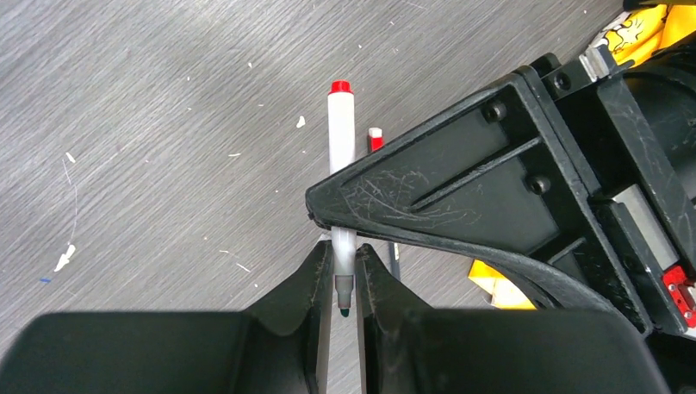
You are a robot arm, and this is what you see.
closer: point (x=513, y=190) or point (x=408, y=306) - point (x=408, y=306)
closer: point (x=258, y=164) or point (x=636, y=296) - point (x=636, y=296)
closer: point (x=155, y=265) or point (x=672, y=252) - point (x=672, y=252)
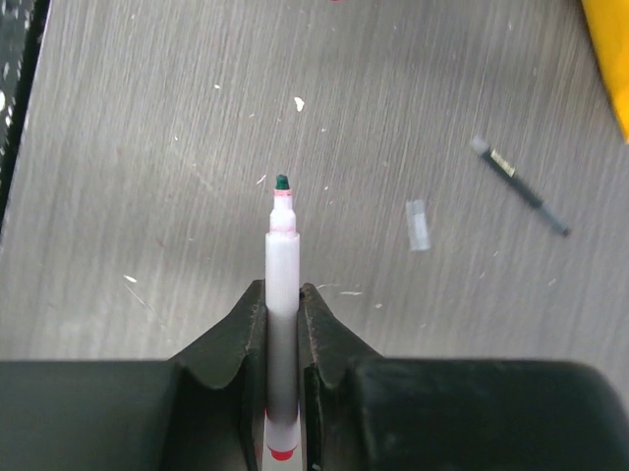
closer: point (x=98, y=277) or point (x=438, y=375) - point (x=438, y=375)
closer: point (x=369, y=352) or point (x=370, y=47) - point (x=369, y=352)
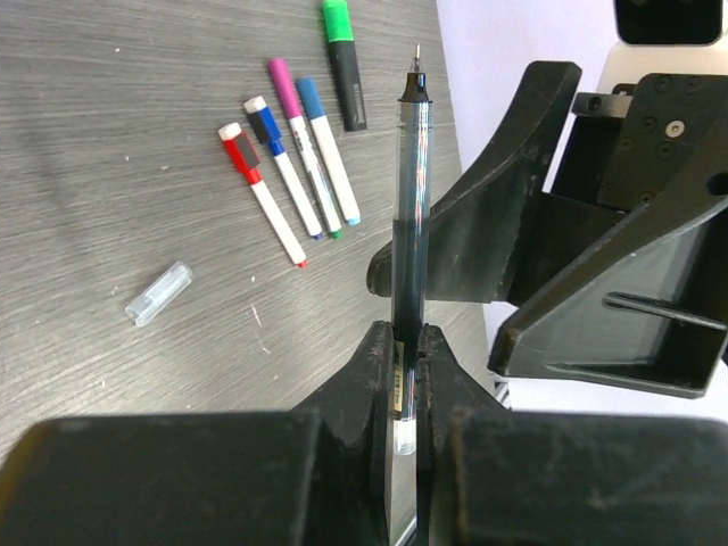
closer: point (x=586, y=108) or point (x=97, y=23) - point (x=586, y=108)
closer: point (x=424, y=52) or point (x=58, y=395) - point (x=58, y=395)
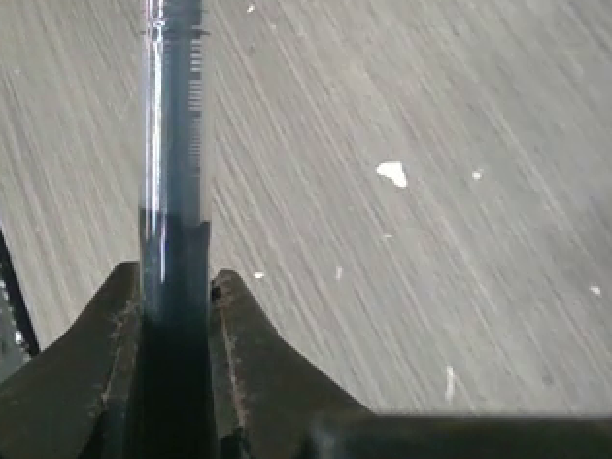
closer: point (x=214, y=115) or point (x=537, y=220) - point (x=537, y=220)
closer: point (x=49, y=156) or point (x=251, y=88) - point (x=251, y=88)
